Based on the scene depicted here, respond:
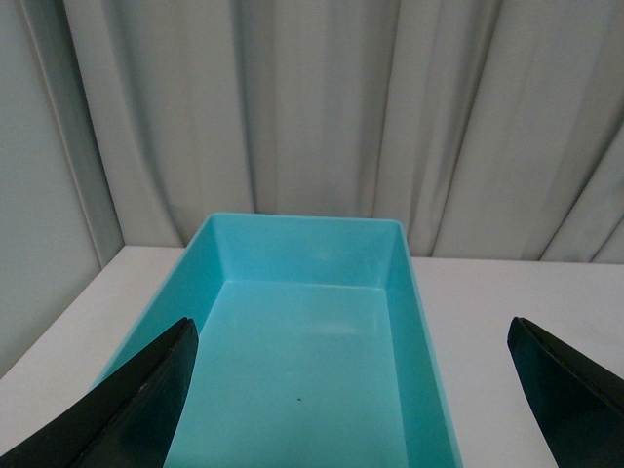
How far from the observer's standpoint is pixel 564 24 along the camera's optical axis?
394 mm

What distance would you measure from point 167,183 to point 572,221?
566 millimetres

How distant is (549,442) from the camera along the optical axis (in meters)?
0.087

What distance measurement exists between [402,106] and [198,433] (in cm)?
39.8

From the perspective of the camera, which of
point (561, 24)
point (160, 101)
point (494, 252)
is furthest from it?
point (494, 252)

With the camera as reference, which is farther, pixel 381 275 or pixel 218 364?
pixel 381 275

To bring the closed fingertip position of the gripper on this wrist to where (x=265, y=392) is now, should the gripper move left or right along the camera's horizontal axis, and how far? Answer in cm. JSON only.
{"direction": "left", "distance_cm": 5.4}

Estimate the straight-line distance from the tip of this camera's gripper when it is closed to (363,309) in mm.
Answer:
390

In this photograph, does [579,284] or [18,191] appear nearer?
[18,191]

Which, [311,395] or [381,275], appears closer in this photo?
[311,395]

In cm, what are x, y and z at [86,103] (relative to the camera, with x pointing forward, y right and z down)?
(47.9, -28.0, -16.9)

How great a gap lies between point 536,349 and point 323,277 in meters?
0.429

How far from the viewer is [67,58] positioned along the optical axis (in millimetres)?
443

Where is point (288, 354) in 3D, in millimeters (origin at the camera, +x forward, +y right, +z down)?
(420, -25, 124)

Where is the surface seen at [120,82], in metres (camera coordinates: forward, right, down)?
(0.443, -0.220, -0.181)

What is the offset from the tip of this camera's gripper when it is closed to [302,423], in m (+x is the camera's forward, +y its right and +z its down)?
(0.248, -0.017, 0.145)

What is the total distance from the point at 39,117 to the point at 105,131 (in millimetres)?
76

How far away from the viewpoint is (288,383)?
387mm

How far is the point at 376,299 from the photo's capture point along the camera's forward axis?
498mm

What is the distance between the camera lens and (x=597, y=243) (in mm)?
559

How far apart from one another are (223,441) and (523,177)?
459 mm

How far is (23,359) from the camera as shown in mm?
416

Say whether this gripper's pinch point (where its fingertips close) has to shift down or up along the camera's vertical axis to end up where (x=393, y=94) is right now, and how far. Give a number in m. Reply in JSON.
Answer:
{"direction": "up", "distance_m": 0.187}

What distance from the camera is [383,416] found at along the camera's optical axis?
35.6 centimetres

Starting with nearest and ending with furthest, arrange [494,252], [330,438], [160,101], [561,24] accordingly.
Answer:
[330,438], [561,24], [160,101], [494,252]

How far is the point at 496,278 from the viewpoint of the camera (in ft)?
1.799

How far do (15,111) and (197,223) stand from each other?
9.92 inches
